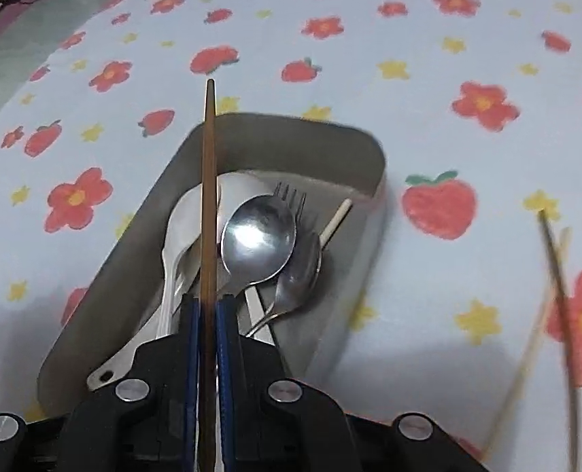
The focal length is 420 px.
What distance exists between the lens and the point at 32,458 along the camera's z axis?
0.195 feet

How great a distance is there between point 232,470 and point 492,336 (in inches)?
7.13

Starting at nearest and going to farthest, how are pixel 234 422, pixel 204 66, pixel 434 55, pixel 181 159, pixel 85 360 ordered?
pixel 234 422 < pixel 85 360 < pixel 181 159 < pixel 434 55 < pixel 204 66

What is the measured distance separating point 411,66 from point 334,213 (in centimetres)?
16.9

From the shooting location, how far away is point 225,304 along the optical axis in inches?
4.53

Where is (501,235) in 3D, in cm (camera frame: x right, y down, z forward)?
(13.1, 0.2, 23.6)

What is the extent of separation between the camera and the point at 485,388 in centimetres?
19.1

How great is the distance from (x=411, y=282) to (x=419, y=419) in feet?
0.532

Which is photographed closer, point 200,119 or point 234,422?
point 234,422

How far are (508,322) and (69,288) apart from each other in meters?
0.284

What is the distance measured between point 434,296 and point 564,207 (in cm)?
11.5

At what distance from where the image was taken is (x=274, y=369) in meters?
0.095

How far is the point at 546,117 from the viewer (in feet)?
0.912

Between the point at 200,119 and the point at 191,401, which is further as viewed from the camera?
the point at 200,119

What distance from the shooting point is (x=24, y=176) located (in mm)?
349

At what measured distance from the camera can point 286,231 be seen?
0.226 meters

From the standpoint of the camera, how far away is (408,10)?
0.385 meters

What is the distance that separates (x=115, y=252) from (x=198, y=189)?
0.066m

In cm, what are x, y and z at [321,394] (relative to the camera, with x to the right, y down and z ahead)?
(0.7, 3.3, 8.3)

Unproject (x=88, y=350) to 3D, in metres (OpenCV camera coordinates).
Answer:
(-0.107, 0.065, 0.203)

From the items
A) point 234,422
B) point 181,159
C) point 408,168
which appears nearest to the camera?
point 234,422

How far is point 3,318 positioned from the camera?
260 mm
